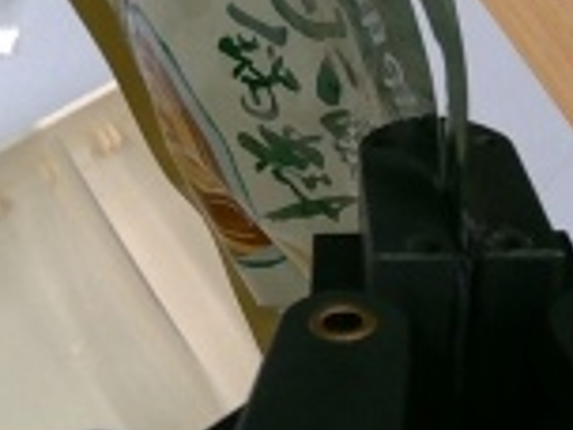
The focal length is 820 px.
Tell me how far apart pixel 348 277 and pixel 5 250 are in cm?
25.6

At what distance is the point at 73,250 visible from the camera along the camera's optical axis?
0.328m

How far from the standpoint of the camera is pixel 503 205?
8.7 cm

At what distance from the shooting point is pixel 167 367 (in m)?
0.331

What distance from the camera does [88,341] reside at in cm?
32.5

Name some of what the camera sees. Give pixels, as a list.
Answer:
- pouch (269,32)

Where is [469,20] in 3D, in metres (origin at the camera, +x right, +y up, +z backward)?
(0.091, 0.096, -0.393)

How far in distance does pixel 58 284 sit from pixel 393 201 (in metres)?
0.256

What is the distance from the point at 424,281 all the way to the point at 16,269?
26.7 centimetres

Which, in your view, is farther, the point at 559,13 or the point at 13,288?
the point at 559,13

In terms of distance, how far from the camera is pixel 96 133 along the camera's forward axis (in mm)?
325

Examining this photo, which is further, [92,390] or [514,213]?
[92,390]

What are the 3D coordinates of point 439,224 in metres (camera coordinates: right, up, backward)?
(0.016, -0.001, -0.085)

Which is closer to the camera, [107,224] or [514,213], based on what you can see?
[514,213]

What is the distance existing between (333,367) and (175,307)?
274 mm

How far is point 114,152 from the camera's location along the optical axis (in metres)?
0.336

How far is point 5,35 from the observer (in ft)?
1.101

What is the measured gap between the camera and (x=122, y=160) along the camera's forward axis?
33.6 cm
